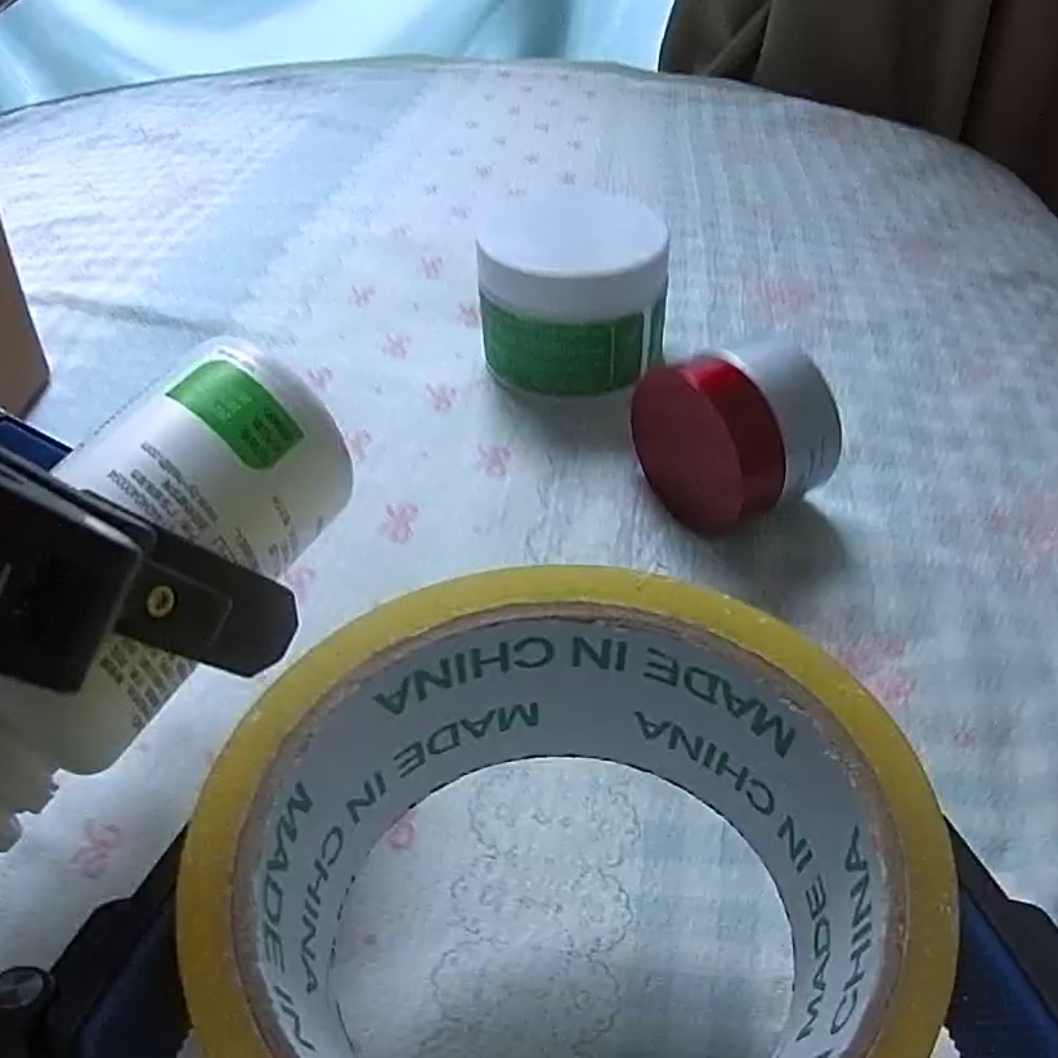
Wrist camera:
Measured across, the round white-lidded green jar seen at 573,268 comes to 6.2 cm.
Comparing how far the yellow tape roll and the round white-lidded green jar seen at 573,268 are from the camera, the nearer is the yellow tape roll.
